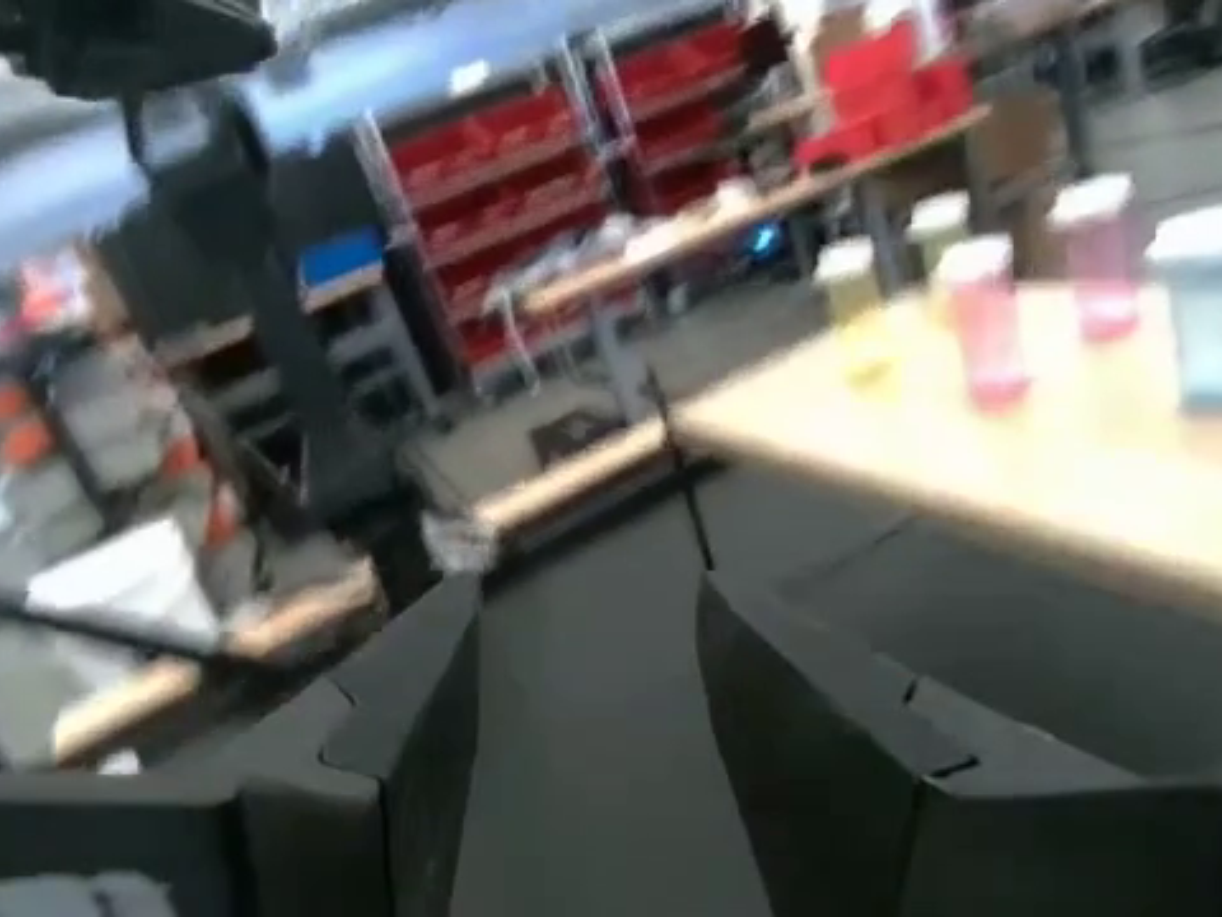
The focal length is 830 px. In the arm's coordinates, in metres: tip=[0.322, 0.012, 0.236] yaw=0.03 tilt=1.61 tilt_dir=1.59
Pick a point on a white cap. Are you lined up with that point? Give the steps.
White cap: at (1095, 199)
Where the gripper would land if lowered vertically: below the image
Offset right in the image ≈ 0.240 m
Offset up in the image ≈ 0.270 m
Image right, in the arm's axes = (cos(yaw), sin(yaw)) = (cos(0.03), sin(0.03)) = (1.000, 0.030)
Image up, in the arm's axes = (-sin(yaw), cos(yaw)) = (-0.030, 1.000)
Move = offset right × image right + offset up × image up = 0.240 × (1.000, 0.030) + 0.270 × (-0.030, 1.000) = (0.232, 0.277) m
Target = tip + move = (0.322, 0.012) + (0.232, 0.277) = (0.554, 0.289) m
Length of the move = √(0.232² + 0.277²) = 0.361 m
Lined up (within 0.02 m)? 0.361 ≥ 0.02, so no
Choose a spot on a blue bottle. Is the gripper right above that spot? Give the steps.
Blue bottle: at (1202, 255)
Where the gripper would land if lowered vertically: below the image
Offset right in the image ≈ 0.214 m
Offset up in the image ≈ 0.181 m
Image right, in the arm's axes = (cos(yaw), sin(yaw)) = (cos(0.03), sin(0.03)) = (1.000, 0.030)
Image up, in the arm's axes = (-sin(yaw), cos(yaw)) = (-0.030, 1.000)
Move = offset right × image right + offset up × image up = 0.214 × (1.000, 0.030) + 0.181 × (-0.030, 1.000) = (0.209, 0.187) m
Target = tip + move = (0.322, 0.012) + (0.209, 0.187) = (0.531, 0.199) m
Length of the move = √(0.209² + 0.187²) = 0.280 m
Lined up (within 0.02 m)? 0.280 ≥ 0.02, so no
